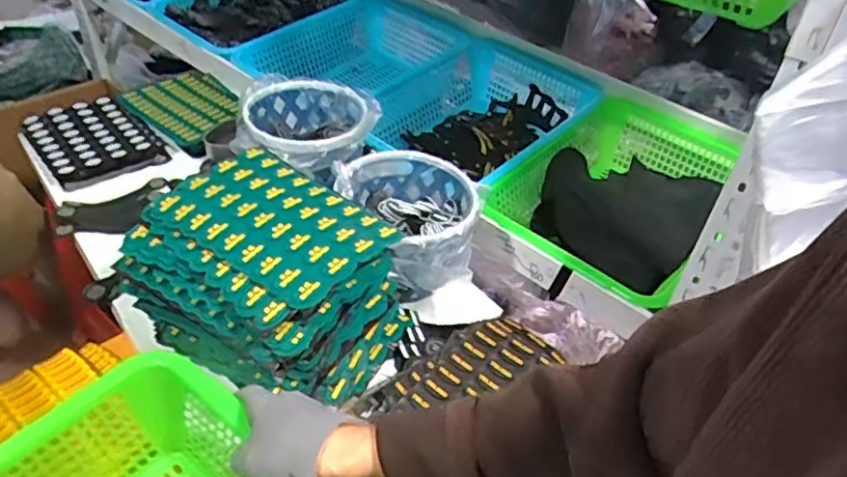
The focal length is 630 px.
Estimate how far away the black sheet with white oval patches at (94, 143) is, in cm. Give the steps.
Opposite edges: (21, 123), (169, 159)
True span ~ 23.0 cm
Apparent span = sqrt((169 - 21)**2 + (159 - 123)**2) = 152 px
Depth = focal length * true span / apparent span = 630 * 23.0 / 152 = 95.3 cm
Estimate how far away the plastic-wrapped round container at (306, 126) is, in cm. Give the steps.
Opposite edges: (241, 100), (365, 146)
True span ~ 18.3 cm
Apparent span = sqrt((365 - 241)**2 + (146 - 100)**2) = 132 px
Depth = focal length * true span / apparent span = 630 * 18.3 / 132 = 87.3 cm
